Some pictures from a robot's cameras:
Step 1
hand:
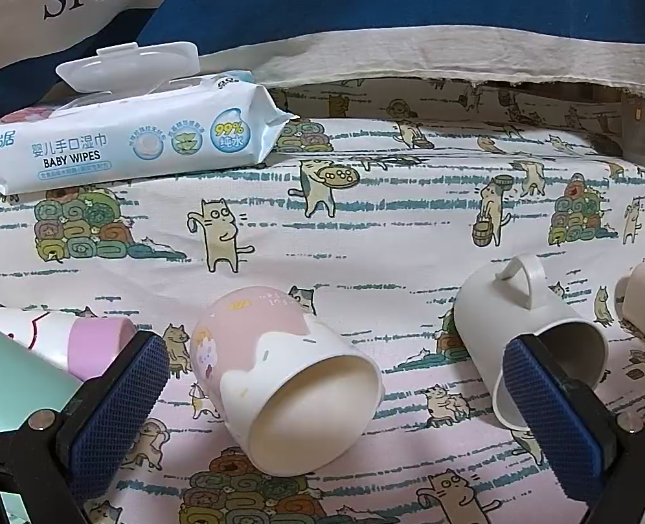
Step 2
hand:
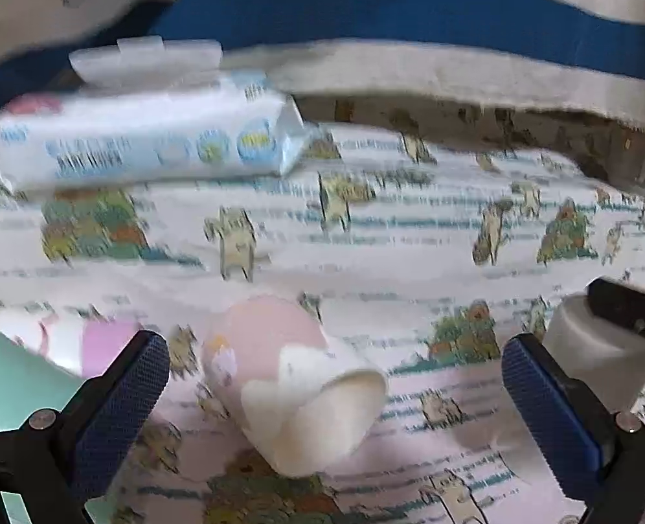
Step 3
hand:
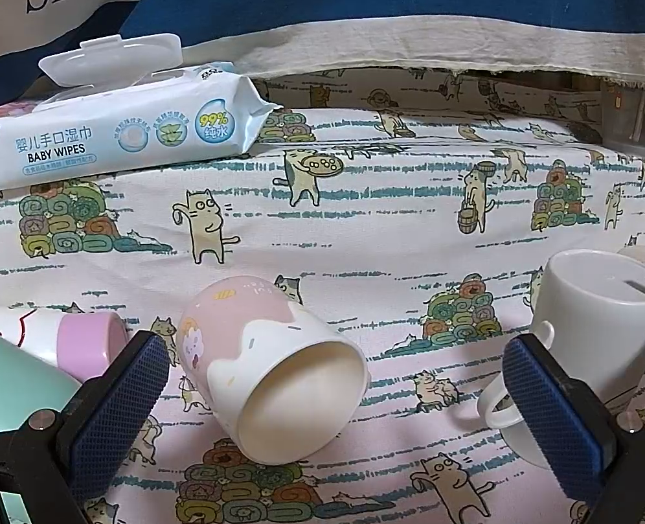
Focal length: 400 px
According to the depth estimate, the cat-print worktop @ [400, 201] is 10.8 inches from the camera.
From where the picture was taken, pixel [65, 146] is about 7.6 inches away.
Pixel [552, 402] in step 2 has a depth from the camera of 3.0 inches.
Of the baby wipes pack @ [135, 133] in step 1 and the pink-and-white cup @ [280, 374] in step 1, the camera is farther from the baby wipes pack.
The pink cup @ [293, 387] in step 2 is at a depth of 7.5 inches.
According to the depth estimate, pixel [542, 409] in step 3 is 3.2 inches from the camera.
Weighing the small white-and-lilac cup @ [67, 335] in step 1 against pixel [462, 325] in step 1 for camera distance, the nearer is the small white-and-lilac cup @ [67, 335] in step 1.
